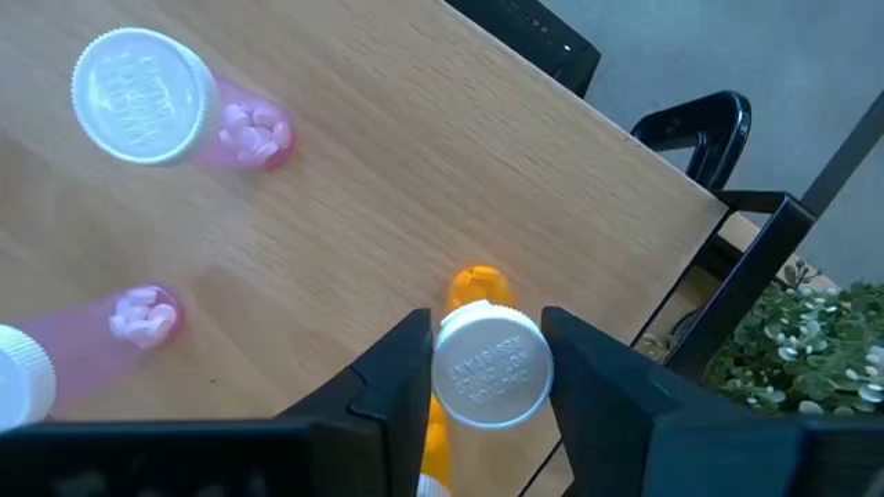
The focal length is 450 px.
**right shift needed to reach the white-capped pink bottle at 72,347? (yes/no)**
no

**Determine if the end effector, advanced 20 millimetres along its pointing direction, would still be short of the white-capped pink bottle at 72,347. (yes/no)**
yes

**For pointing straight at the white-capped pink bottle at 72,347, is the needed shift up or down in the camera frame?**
Down, in its own frame.

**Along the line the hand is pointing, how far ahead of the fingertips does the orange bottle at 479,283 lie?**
The orange bottle at 479,283 is 42 millimetres ahead.

